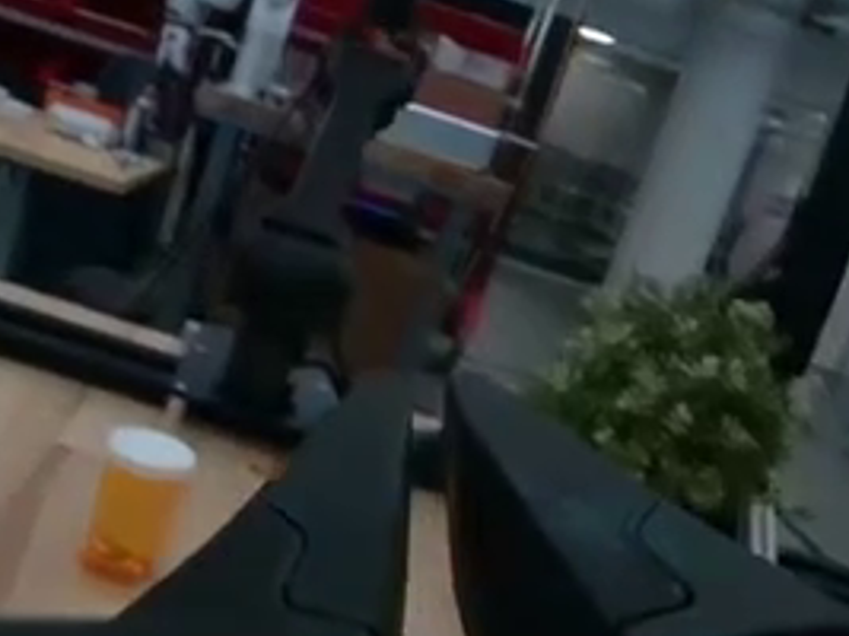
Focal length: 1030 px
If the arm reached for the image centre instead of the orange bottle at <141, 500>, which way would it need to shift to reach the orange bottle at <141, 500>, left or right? left
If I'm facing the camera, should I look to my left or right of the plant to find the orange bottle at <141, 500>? right
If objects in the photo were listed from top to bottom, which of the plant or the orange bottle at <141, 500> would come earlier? the plant
